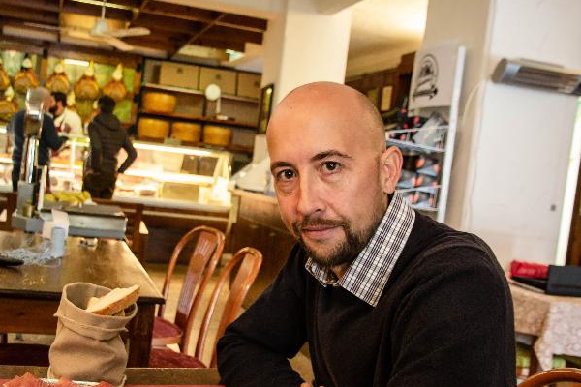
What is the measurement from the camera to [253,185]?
20.3 feet

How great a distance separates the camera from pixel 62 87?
9299mm

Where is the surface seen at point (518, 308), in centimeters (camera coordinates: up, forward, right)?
(-52, 284, 102)

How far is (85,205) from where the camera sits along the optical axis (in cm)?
370

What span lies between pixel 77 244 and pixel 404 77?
19.0 ft

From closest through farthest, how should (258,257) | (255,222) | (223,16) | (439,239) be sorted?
1. (439,239)
2. (258,257)
3. (255,222)
4. (223,16)

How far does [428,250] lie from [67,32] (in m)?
9.01

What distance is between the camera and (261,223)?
17.8 feet

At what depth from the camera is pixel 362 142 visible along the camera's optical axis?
1.20 m

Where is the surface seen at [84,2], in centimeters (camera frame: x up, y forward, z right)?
(226, 721, -243)

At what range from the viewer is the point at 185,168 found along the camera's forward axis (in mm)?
7288

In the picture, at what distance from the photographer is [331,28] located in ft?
21.8

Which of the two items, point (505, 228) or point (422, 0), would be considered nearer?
point (505, 228)

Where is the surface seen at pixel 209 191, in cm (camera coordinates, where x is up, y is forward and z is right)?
(3, 740, -98)

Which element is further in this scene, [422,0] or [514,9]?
[422,0]

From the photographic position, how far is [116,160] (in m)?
6.45

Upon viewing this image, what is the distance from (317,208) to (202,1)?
5.53 metres

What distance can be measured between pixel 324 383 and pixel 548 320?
172cm

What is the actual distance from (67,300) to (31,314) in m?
1.00

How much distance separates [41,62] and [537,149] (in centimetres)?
820

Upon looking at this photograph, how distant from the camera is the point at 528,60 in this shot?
11.5 ft

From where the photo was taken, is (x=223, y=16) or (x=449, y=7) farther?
(x=223, y=16)

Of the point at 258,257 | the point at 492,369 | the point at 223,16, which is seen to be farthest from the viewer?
the point at 223,16
